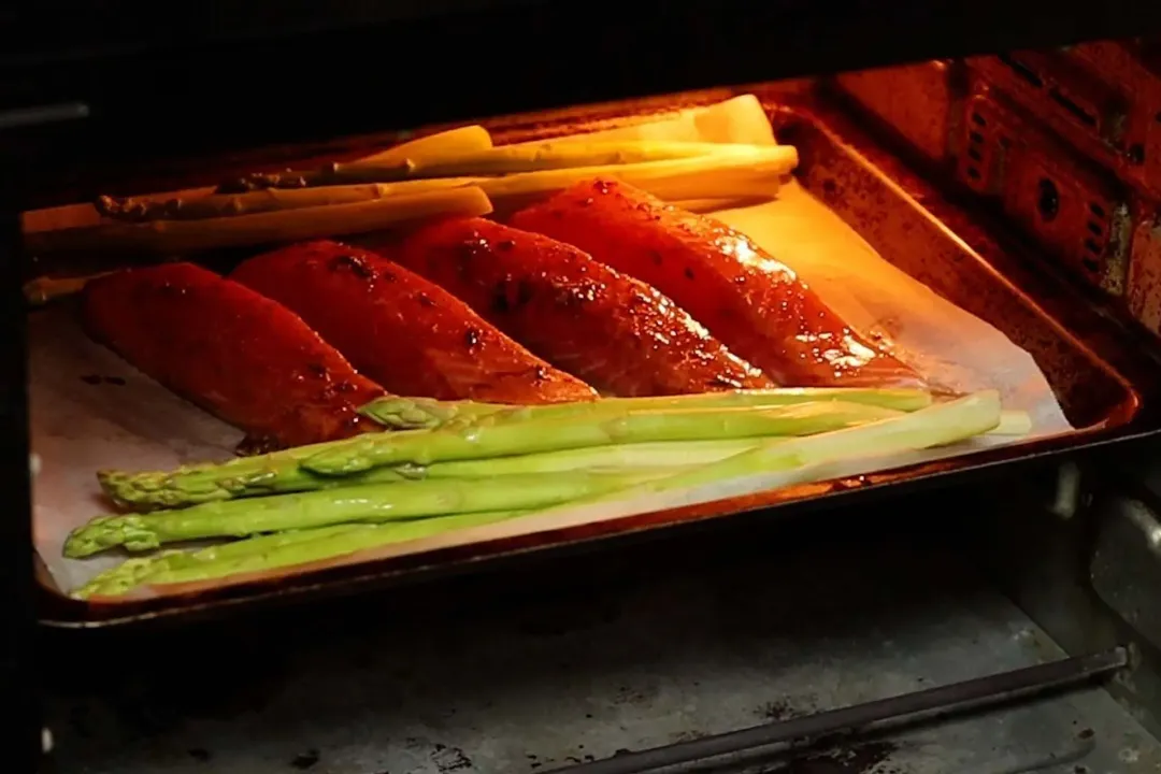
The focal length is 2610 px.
What distance is the glazed salmon fillet at (x=720, y=285) from the camera at, in cm? 73.3
What distance is the spot at (x=825, y=195) from the camera at, in cm? 80.4
What's the distance to the spot at (x=733, y=472) from the camera position, in cm? 66.3
Camera-to-spot at (x=983, y=91) range, in cm? 74.1
What's the range from the camera to the spot at (x=1098, y=653), in cm? 72.1
Could you tell me how far apart the glazed salmon fillet at (x=720, y=285) and the spot at (x=733, y=472) really are, in cm? 8.6
